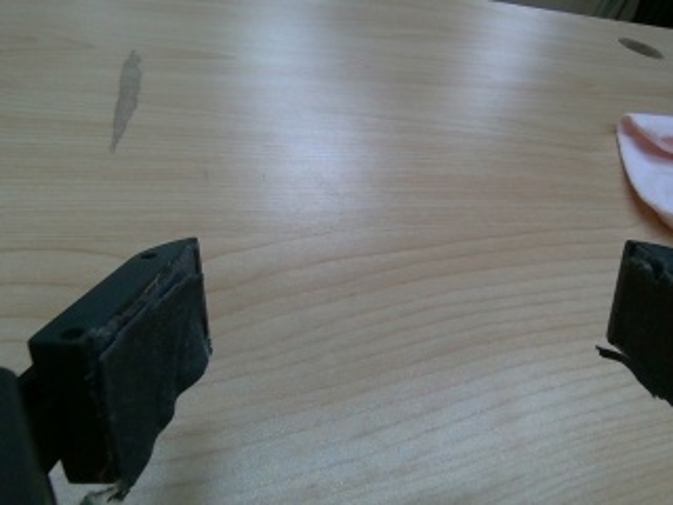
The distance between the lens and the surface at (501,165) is 0.229 metres.
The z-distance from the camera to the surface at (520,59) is 0.357 metres.
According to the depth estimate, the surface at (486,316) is 0.153 metres from the camera.
